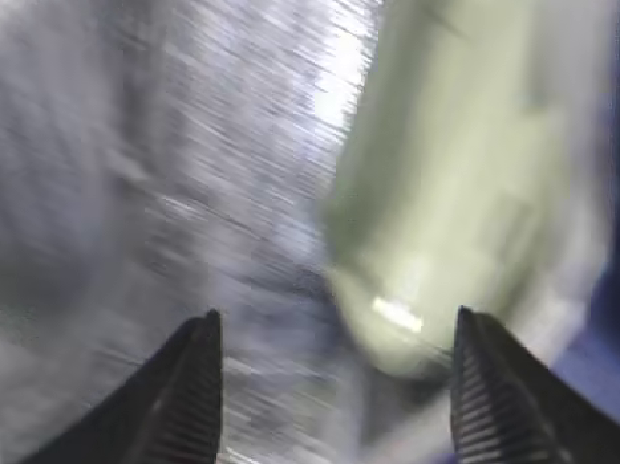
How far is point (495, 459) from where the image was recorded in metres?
0.093

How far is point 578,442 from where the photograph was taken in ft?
0.248

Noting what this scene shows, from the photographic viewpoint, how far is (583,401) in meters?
0.086

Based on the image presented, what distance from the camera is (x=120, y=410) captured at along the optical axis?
8.7 centimetres

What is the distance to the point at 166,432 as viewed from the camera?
0.289 ft

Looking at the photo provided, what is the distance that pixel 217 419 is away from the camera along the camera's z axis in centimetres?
11.6
